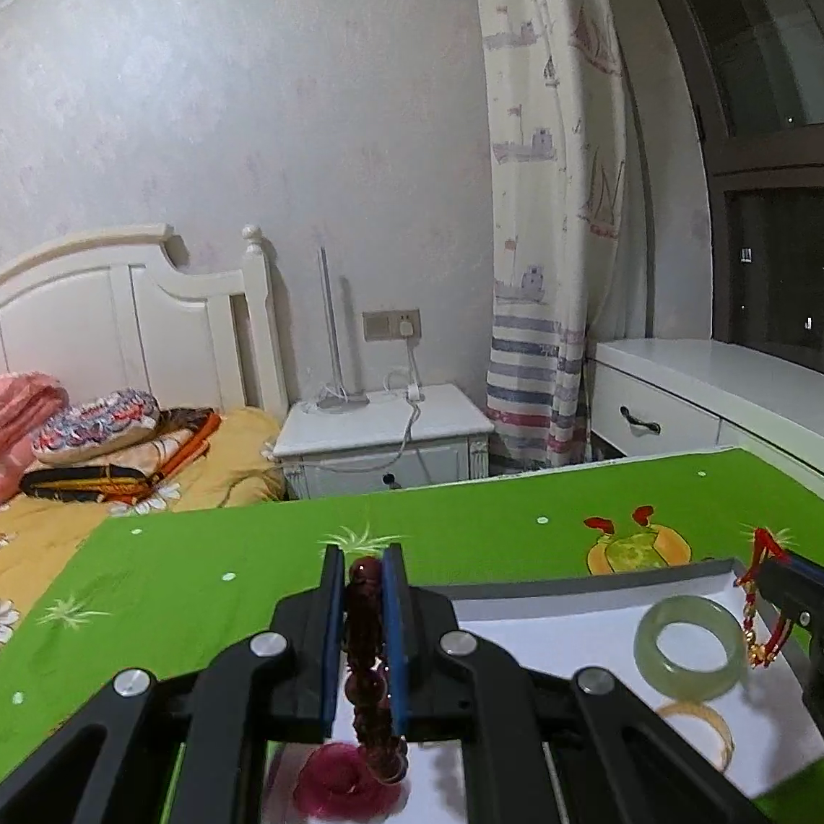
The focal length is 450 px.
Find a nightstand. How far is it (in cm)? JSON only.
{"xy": [328, 451], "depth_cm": 103.4}
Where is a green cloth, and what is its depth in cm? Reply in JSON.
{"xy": [179, 588], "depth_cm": 33.5}
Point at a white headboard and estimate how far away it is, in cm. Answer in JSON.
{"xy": [99, 311], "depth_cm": 122.5}
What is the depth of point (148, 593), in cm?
32.8
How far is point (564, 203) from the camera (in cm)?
73.8
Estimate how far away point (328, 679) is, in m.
0.069
